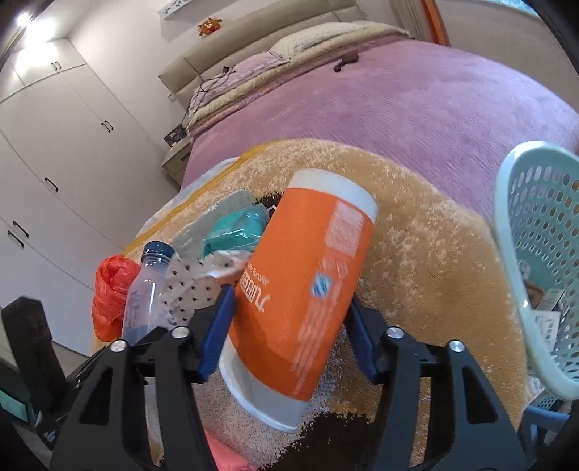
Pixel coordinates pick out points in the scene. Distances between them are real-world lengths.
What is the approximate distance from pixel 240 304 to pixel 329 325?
4.5 centimetres

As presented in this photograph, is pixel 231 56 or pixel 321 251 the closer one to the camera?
pixel 321 251

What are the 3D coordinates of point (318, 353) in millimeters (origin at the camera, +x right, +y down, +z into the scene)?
(13, 51, 86)

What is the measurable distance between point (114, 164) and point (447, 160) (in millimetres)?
1881

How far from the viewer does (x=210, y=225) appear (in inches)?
9.27

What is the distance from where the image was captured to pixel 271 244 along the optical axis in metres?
0.108

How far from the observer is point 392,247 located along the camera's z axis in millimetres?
133

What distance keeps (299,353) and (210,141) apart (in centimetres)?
119.4

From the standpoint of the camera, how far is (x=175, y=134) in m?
1.840

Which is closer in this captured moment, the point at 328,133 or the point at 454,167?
the point at 454,167

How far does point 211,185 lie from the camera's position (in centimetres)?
28.5

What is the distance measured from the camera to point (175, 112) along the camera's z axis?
1.713 metres

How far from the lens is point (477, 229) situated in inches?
4.46

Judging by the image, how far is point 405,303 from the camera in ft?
0.370

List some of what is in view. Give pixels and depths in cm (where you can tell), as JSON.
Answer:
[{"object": "purple bed", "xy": [398, 98], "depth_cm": 54.9}, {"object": "pale green perforated basket", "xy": [536, 261]}, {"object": "orange paper cup", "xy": [304, 286], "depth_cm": 9.2}]

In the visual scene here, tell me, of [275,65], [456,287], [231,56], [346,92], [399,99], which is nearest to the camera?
[456,287]

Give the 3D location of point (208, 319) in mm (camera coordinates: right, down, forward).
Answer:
(-34, 35, 84)

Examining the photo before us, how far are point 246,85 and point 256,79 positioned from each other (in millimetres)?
73
